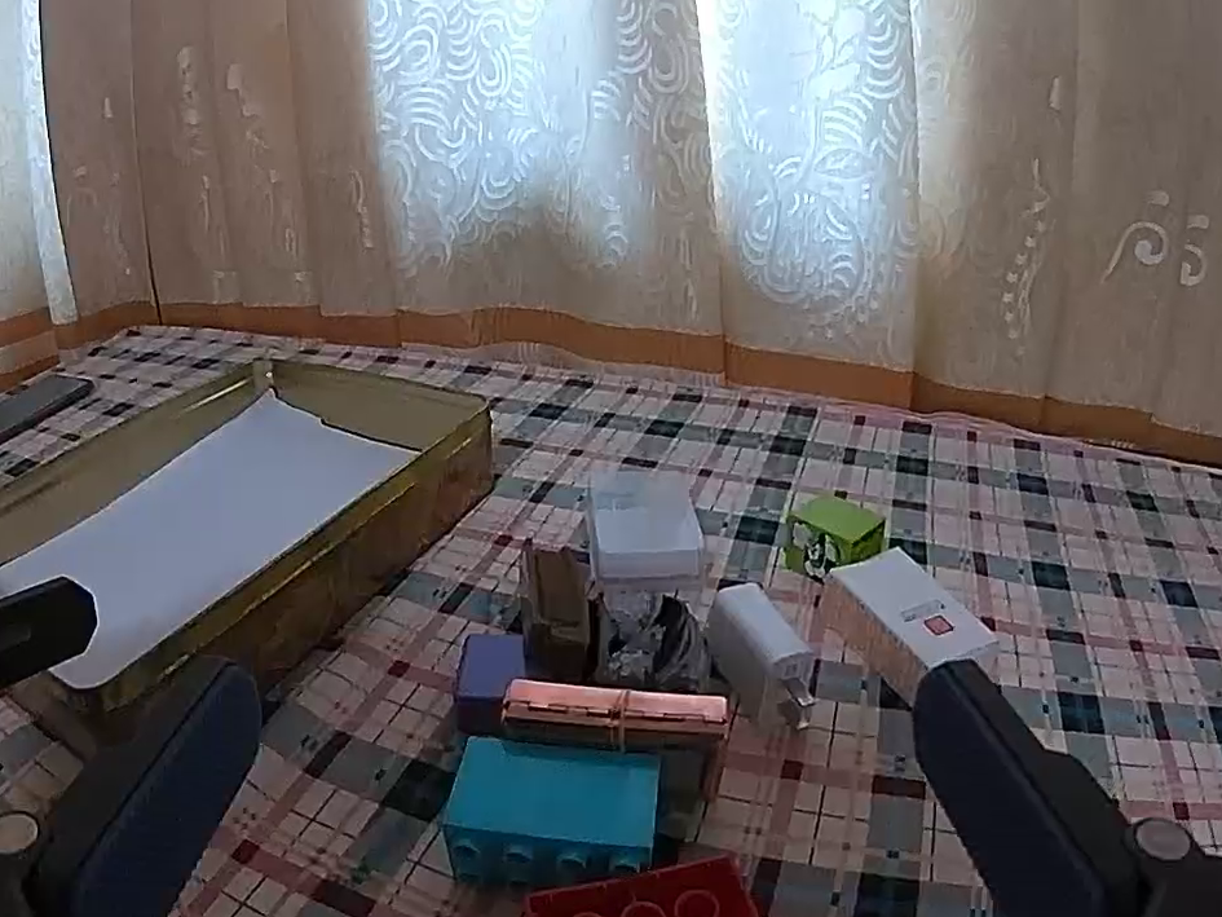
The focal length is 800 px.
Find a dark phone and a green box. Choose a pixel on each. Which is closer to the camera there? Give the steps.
Dark phone: at (39, 400), depth ~ 56.8 cm
Green box: at (829, 534), depth ~ 36.3 cm
Comparison: 36.3 < 56.8
Closer to the camera: green box
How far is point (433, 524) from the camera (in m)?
0.408
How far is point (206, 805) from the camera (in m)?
0.082
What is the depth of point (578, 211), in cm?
59.5
